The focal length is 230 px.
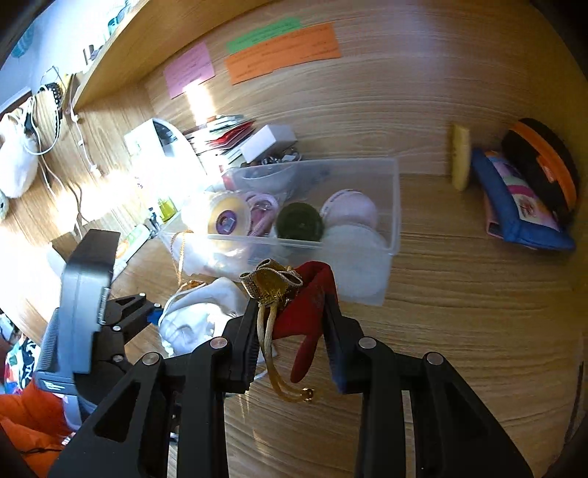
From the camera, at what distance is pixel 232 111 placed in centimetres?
38.8

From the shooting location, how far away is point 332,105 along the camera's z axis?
318mm

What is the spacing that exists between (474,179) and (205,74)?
0.542 meters

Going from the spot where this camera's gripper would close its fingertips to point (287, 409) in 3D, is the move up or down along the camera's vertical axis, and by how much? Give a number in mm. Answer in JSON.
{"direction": "down", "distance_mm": 89}

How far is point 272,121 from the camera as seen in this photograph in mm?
375

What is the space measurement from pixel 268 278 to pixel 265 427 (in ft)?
0.418

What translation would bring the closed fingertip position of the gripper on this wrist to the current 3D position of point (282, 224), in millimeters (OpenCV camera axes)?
(-8, -52, 56)

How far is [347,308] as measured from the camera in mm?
198

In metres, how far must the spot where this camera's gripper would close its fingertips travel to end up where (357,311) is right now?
0.089

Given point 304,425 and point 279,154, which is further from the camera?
point 279,154

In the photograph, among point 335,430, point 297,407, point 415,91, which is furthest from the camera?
point 415,91

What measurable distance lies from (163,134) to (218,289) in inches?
11.63

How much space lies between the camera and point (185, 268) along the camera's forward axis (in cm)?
28.8

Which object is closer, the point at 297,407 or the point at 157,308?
the point at 297,407

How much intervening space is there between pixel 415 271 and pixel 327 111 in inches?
11.16

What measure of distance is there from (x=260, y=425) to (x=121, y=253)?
41.6 centimetres

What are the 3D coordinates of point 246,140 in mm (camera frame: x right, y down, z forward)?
(-81, -187, 376)

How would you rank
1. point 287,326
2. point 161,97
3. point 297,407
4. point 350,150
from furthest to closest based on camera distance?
point 161,97 → point 350,150 → point 297,407 → point 287,326

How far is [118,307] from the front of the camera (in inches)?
6.62

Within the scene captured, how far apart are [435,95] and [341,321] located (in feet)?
1.154

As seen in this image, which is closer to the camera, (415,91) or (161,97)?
(415,91)

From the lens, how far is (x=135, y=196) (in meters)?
0.438

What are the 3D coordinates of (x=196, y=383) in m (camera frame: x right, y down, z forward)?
(-0.028, 0.042, 0.054)

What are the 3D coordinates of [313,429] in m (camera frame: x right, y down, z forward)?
(0.016, 0.133, 0.123)

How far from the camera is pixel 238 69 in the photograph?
318 millimetres

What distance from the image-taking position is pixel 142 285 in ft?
1.000

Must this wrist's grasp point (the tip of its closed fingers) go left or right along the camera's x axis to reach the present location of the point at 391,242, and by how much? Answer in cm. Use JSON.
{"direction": "right", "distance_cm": 6.7}
